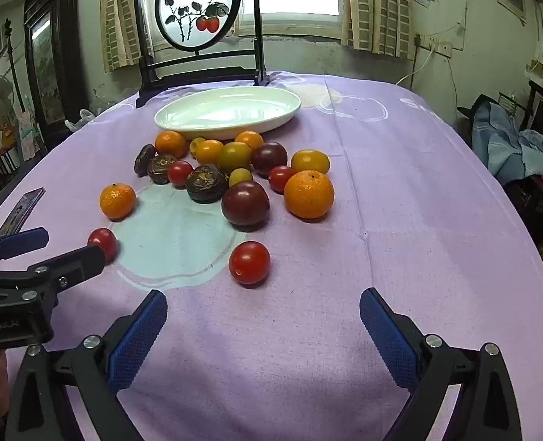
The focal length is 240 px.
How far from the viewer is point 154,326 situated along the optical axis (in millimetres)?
91

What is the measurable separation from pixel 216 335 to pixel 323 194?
139 millimetres

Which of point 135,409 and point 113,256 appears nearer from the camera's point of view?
point 135,409

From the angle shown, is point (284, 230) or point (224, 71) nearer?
point (284, 230)

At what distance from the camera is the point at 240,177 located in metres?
0.235

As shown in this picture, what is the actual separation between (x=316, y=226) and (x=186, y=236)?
0.116m

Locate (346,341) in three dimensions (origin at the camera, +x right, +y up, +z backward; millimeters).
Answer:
(49, -78, -136)

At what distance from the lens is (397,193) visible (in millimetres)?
238

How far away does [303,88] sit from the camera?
50.2 cm

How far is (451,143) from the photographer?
335 millimetres

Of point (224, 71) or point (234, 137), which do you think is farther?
point (224, 71)

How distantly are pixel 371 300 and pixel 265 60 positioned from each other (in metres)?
1.241

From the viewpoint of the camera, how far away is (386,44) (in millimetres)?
718

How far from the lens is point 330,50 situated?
0.922m

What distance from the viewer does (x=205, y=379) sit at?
12.0 cm

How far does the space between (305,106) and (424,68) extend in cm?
97.9

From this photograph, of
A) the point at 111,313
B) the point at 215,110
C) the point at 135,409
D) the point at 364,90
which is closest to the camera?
the point at 135,409

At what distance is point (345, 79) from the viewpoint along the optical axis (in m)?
0.576

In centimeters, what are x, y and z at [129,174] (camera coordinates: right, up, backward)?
(-19.7, 6.5, -28.9)

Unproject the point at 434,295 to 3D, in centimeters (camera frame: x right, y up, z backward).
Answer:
(12.8, -5.8, -15.0)

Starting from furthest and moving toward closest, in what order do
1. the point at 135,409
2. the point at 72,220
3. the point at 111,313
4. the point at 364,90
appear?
the point at 364,90
the point at 72,220
the point at 111,313
the point at 135,409

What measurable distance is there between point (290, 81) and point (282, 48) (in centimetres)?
61.3

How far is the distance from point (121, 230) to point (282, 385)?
0.675 feet
